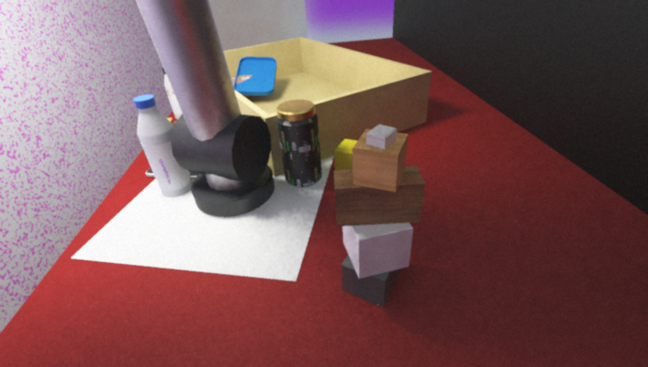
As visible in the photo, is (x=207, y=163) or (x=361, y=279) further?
(x=207, y=163)

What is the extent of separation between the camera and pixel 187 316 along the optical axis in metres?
0.391

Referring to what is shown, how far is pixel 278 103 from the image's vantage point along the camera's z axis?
3.143 feet

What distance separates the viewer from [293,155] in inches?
21.93

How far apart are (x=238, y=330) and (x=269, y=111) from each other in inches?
25.74

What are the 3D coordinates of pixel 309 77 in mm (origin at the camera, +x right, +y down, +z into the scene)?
(-52, -369, 1153)

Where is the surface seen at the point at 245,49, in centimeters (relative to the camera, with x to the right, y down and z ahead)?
(-25.3, -43.4, 107.0)

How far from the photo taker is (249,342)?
1.179ft

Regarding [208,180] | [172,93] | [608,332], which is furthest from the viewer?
[172,93]

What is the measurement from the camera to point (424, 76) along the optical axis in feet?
2.379

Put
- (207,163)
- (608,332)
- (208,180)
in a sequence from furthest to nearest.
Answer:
(208,180)
(207,163)
(608,332)

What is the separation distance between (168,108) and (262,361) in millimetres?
1414

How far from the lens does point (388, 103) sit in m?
0.705

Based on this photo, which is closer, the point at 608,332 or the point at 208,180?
the point at 608,332

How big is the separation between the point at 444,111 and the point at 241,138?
571 mm

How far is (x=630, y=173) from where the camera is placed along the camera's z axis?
1.656 feet

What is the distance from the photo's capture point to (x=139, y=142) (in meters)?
1.198

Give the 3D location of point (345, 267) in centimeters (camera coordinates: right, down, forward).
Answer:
(2.5, 9.6, 38.1)

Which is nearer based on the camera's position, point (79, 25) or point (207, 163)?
point (207, 163)

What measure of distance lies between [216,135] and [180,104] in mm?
63

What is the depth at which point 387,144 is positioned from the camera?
0.975 ft

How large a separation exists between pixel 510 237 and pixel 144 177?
659 mm

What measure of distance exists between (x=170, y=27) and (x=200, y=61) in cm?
4.8
